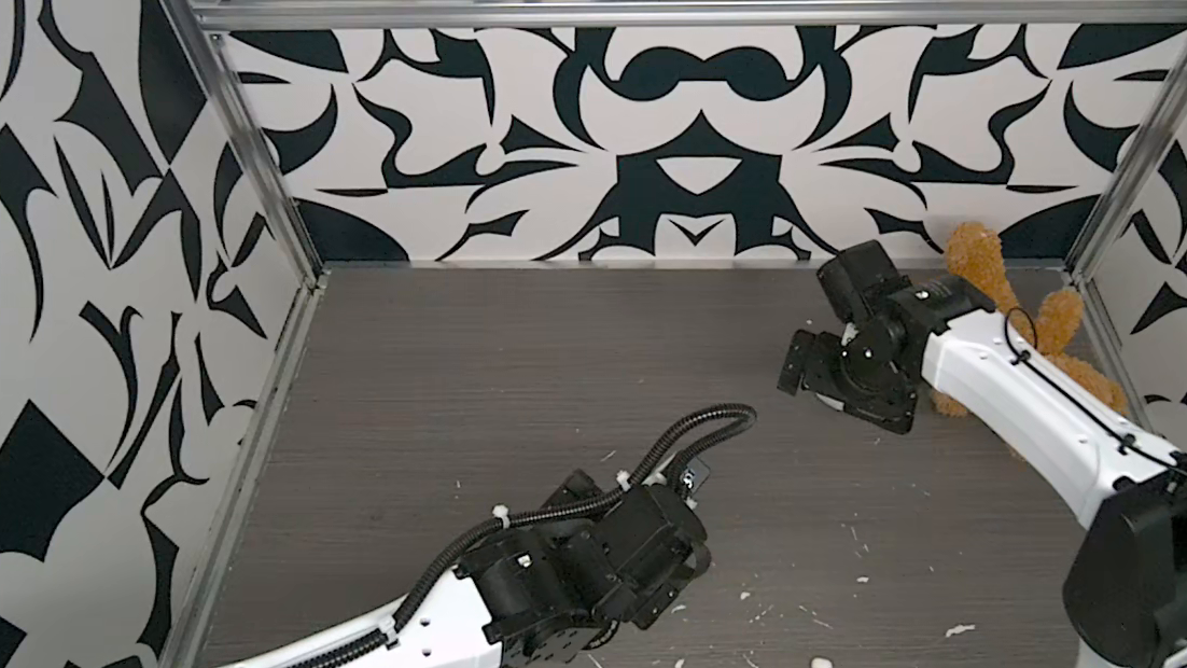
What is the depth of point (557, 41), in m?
1.008
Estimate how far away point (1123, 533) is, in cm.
48.3
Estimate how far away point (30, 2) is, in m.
0.729
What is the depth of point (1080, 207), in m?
1.220
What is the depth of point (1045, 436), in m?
0.552
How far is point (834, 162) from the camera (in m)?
1.156
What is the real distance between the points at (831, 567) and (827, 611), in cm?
5.4
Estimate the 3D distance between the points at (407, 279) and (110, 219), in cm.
46.0
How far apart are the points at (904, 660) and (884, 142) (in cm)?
67.7
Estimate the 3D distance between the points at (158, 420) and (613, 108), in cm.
66.2
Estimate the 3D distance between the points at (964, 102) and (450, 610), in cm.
92.9
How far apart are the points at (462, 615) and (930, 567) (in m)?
0.617
